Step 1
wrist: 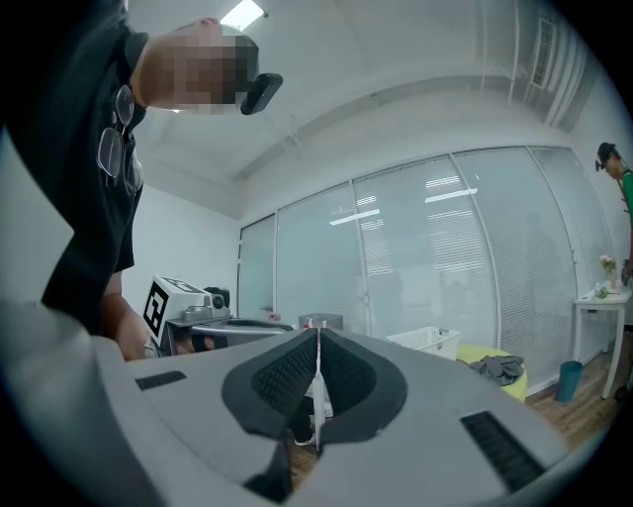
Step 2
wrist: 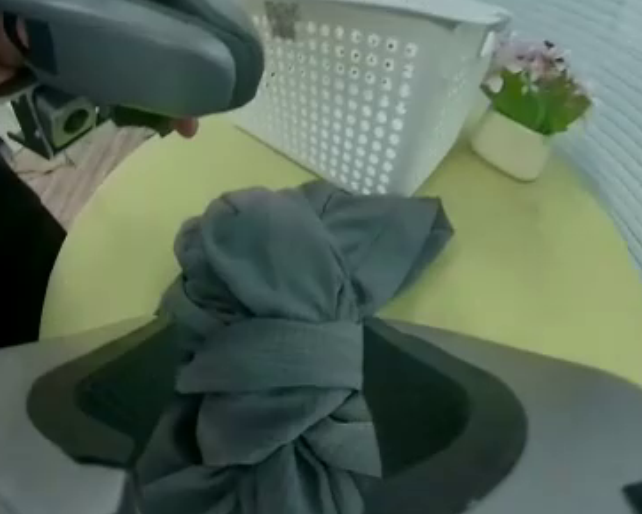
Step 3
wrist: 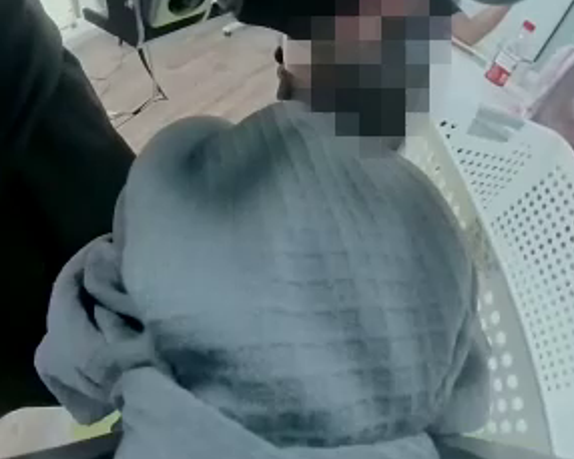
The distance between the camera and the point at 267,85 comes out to 6.1 feet.
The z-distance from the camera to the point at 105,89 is 5.5 feet.
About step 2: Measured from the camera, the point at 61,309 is 0.6 feet away.
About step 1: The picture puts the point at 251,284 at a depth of 7.2 feet.
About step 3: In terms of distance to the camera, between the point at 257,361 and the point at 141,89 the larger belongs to the point at 141,89.
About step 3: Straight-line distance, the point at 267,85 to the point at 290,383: 6.7 feet.
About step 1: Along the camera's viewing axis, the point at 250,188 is 9.2 feet out.
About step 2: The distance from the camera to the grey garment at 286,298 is 0.6 feet.
